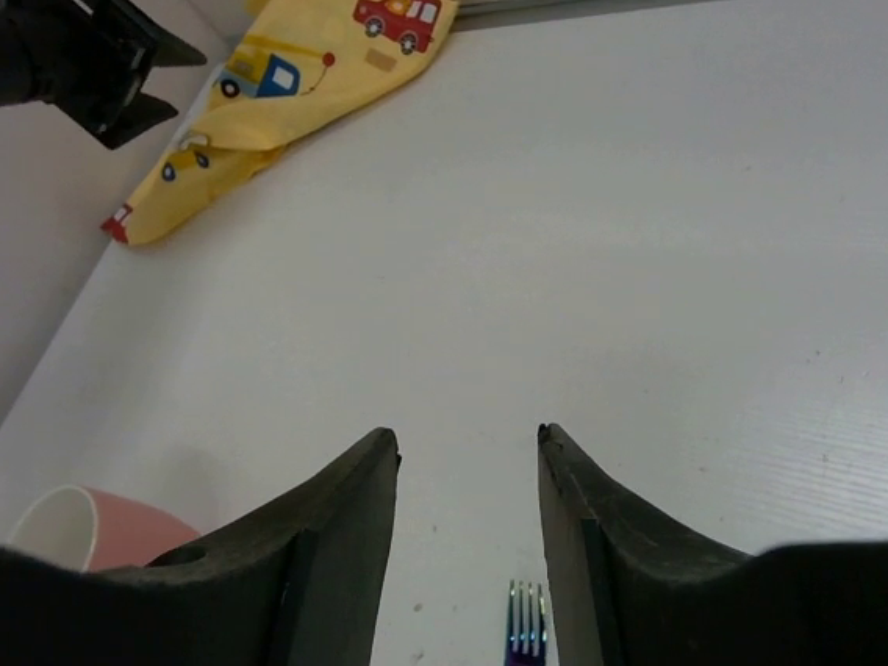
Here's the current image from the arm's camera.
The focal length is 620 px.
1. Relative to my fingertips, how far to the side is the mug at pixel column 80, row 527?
left 258 mm
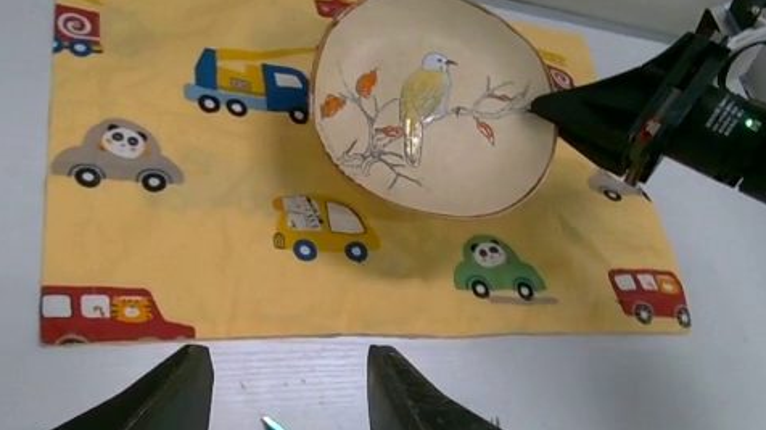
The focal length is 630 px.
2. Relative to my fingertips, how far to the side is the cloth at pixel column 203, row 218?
left 72 mm
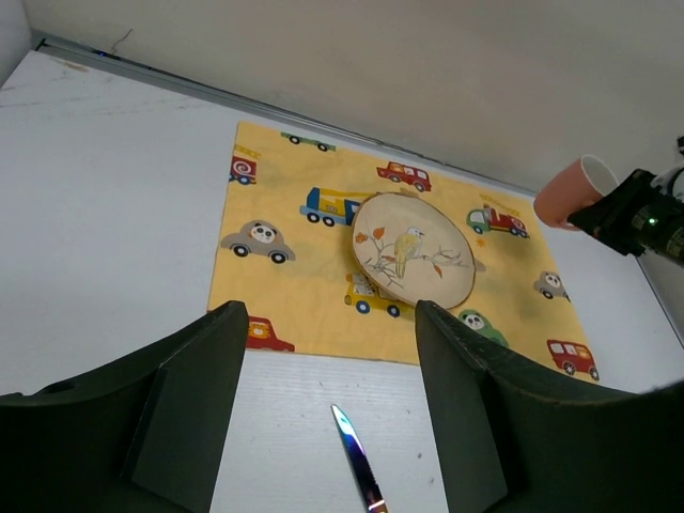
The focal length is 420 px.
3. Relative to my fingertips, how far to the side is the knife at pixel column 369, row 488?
right 29 mm
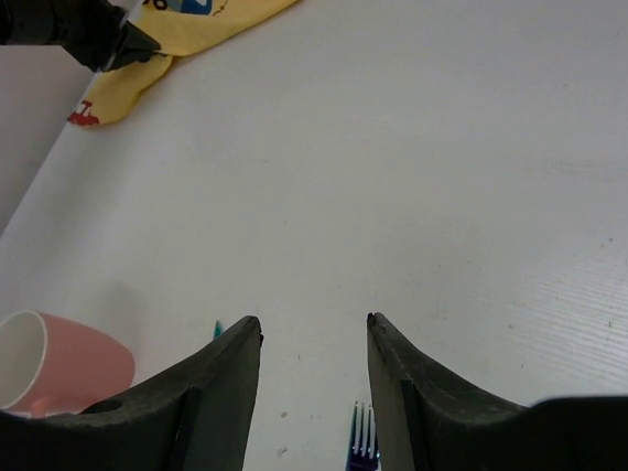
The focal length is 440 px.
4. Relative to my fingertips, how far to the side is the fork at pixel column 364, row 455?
right 30 mm
